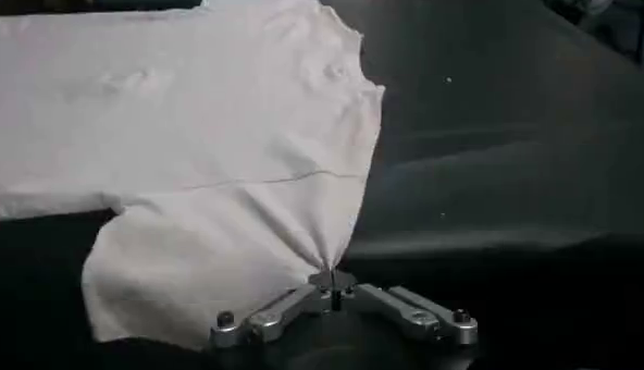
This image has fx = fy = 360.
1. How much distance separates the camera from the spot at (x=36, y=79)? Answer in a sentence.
The camera sees the spot at (x=36, y=79) at a depth of 17.4 inches.
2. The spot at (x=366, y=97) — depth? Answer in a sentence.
The photo places the spot at (x=366, y=97) at a depth of 15.7 inches.
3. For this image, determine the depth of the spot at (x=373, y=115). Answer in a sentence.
The spot at (x=373, y=115) has a depth from the camera of 14.7 inches.
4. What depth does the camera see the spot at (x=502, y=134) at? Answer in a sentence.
The range from the camera to the spot at (x=502, y=134) is 14.0 inches.
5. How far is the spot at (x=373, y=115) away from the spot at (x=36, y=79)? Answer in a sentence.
The spot at (x=373, y=115) and the spot at (x=36, y=79) are 16.9 inches apart.
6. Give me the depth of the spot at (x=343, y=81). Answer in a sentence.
The spot at (x=343, y=81) has a depth from the camera of 16.8 inches.
